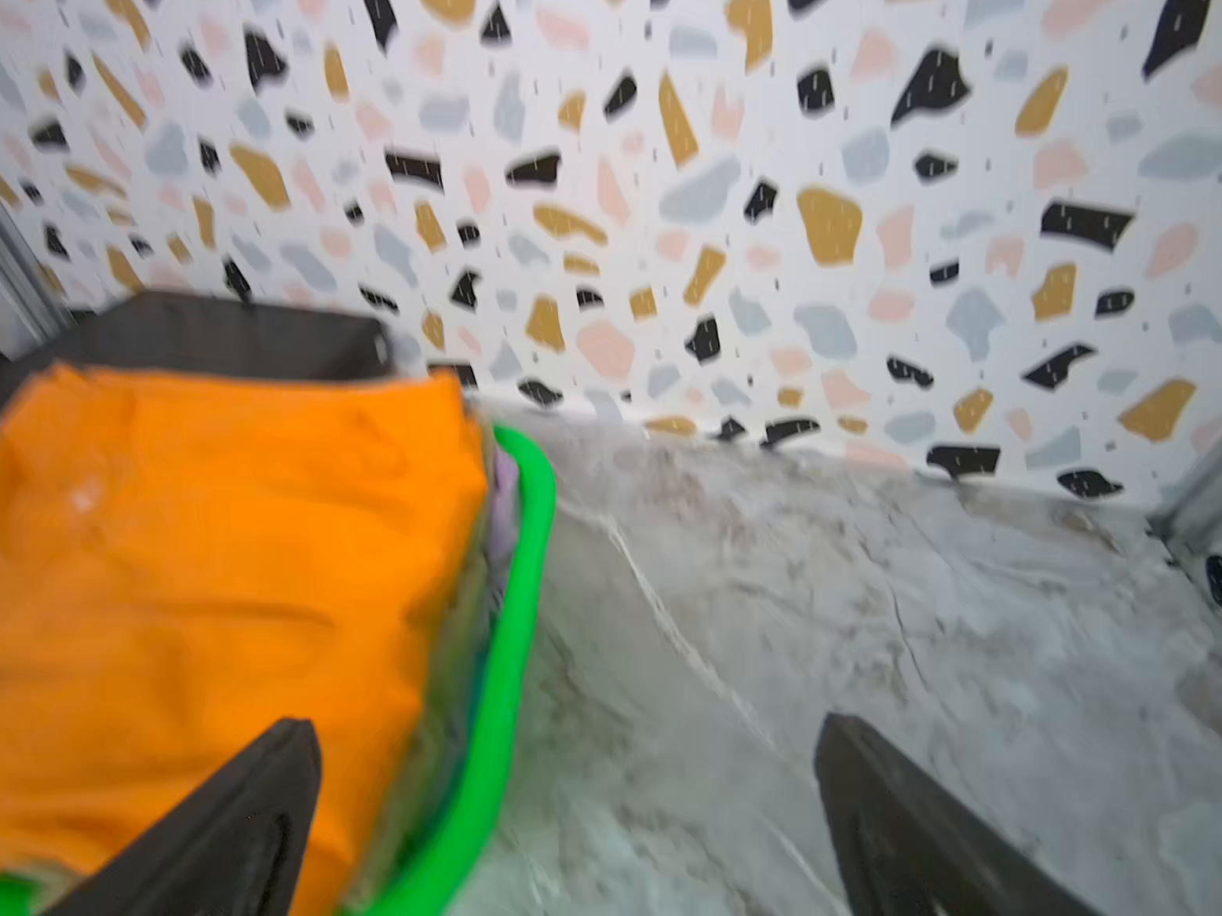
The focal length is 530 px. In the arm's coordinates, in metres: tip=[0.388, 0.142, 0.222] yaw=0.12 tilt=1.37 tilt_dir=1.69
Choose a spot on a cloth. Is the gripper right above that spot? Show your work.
Cloth: pixel (183, 567)
Where the gripper would land: below the image
Error right in the image ≈ -0.182 m
Error up in the image ≈ 0.113 m
Image right, in the arm's axes = (cos(yaw), sin(yaw)) = (cos(0.12), sin(0.12)) = (0.993, 0.120)
Image up, in the arm's axes = (-sin(yaw), cos(yaw)) = (-0.120, 0.993)
Move = error right × image right + error up × image up = -0.182 × (0.993, 0.120) + 0.113 × (-0.120, 0.993) = (-0.194, 0.090) m
Goal = tip + move = (0.388, 0.142) + (-0.194, 0.090) = (0.194, 0.232) m
Distance to move = √((-0.194)² + 0.090²) = 0.214 m
Lined up (within 0.02 m)? 0.214 ≥ 0.02, so no
